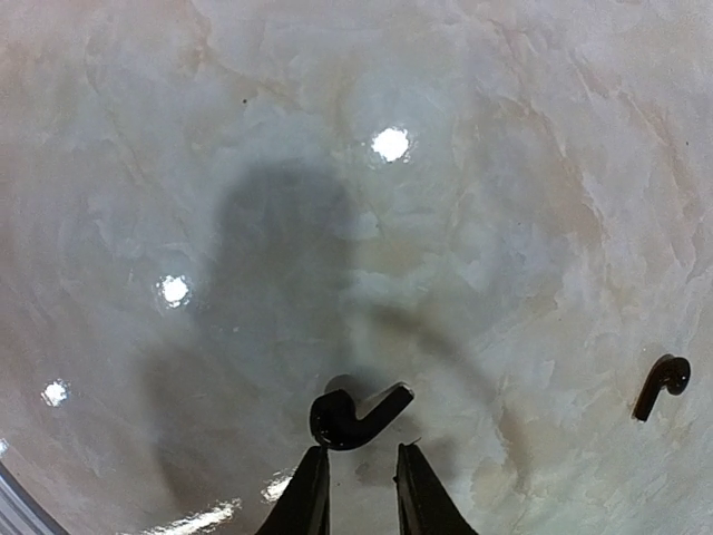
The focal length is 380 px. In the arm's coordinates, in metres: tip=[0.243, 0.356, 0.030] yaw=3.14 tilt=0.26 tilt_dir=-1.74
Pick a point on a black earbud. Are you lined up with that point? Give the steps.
Black earbud: at (670, 372)
Spot straight below the gripper: (359, 429)
Error right in the image ≈ 0.123 m
Error up in the image ≈ 0.004 m
Image right, in the arm's axes = (cos(yaw), sin(yaw)) = (cos(3.14), sin(3.14)) = (-1.000, 0.002)
Image up, in the arm's axes = (-sin(yaw), cos(yaw)) = (-0.002, -1.000)
Move = error right · image right + error up · image up = 0.123 · (-1.000, 0.002) + 0.004 · (-0.002, -1.000) = (-0.123, -0.004) m
Target = tip + move = (0.243, 0.356) + (-0.123, -0.004) = (0.120, 0.352) m
Distance to move = √((-0.123)² + (-0.004)²) = 0.123 m
Lined up (within 0.02 m)? 0.123 ≥ 0.02, so no
